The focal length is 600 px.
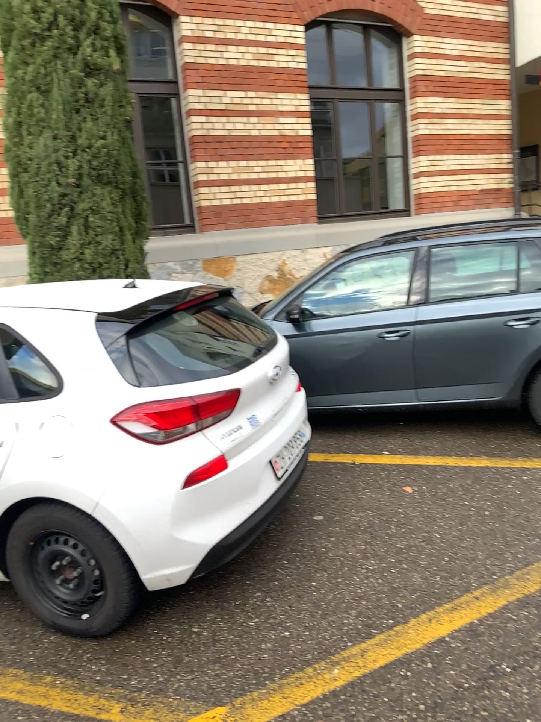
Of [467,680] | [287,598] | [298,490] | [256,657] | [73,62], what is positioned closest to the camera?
[467,680]

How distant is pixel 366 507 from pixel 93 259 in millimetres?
2885

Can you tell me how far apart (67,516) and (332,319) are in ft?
9.29

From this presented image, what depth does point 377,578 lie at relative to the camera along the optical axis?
276cm

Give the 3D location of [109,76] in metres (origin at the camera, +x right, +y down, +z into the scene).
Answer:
(-1.22, -2.12, 4.59)

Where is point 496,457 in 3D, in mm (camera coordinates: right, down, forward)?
(1501, 687, 3973)

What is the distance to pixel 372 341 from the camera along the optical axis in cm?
425

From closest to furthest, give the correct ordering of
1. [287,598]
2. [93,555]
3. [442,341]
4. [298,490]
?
1. [93,555]
2. [287,598]
3. [298,490]
4. [442,341]

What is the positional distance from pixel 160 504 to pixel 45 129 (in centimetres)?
344

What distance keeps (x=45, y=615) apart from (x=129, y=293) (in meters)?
1.51

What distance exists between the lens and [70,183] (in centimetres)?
463

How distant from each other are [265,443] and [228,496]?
339mm

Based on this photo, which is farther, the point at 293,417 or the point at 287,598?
the point at 293,417

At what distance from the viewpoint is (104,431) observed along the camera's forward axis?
2396 mm

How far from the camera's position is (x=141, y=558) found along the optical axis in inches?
93.9

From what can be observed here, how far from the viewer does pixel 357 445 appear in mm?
4430

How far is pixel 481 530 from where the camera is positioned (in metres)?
3.09

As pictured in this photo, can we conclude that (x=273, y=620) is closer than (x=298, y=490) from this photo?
Yes

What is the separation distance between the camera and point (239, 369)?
2635 millimetres

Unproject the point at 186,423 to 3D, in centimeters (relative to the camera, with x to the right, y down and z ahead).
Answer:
(-34, 28, 242)

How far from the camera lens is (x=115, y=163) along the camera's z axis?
4742mm

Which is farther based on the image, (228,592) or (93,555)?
(228,592)

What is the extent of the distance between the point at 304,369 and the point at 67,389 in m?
2.24
